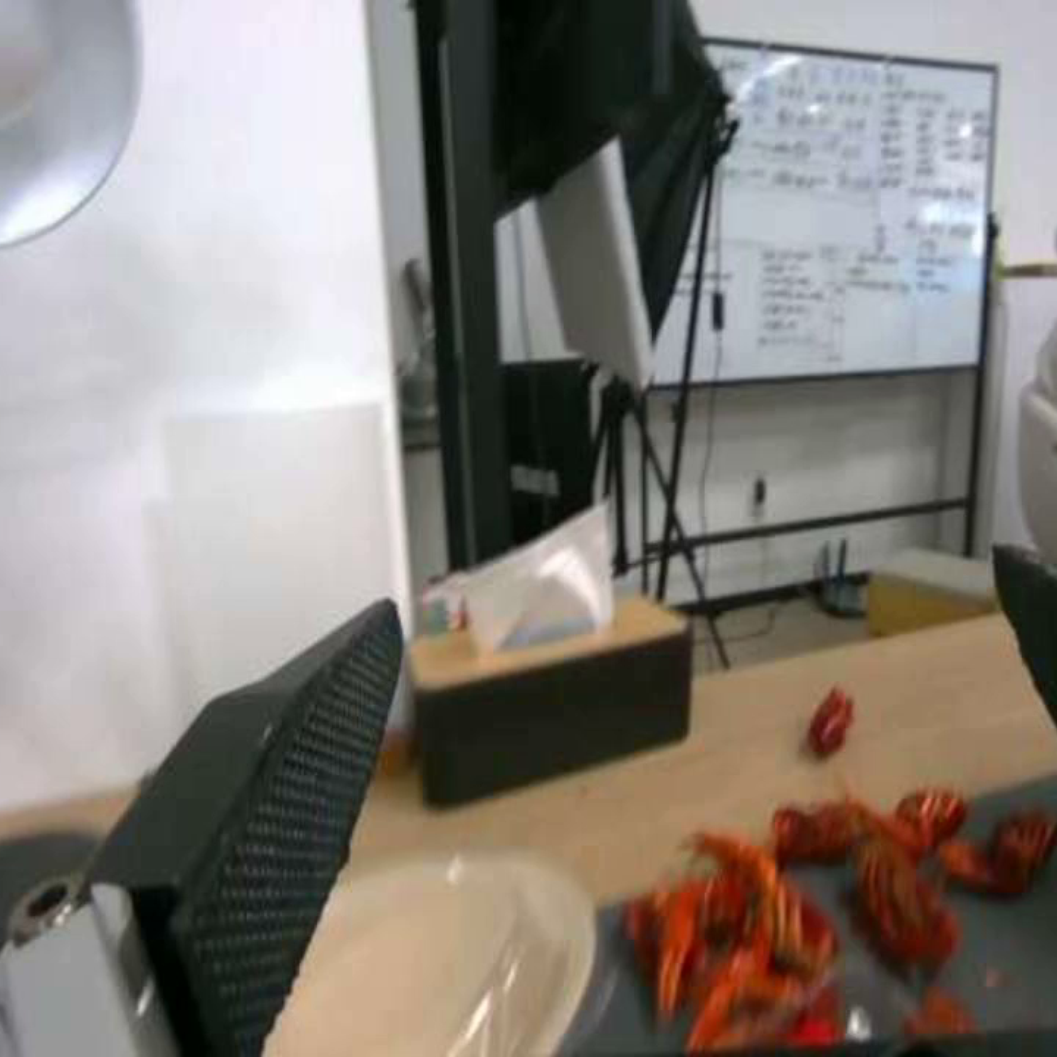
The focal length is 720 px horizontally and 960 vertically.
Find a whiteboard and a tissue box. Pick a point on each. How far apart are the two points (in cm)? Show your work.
Whiteboard: pixel (852, 203), depth ≈ 267.2 cm
Tissue box: pixel (514, 717), depth ≈ 54.1 cm
Difference across the image ≈ 137.8 cm
Depth difference = 267.2 − 54.1 = 213.1 cm
Distance = √(difference across the image² + depth difference²) = √(137.8² + 213.1²) = 253.8 cm
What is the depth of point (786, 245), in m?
2.60
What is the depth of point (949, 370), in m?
3.03
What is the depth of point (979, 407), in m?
3.14
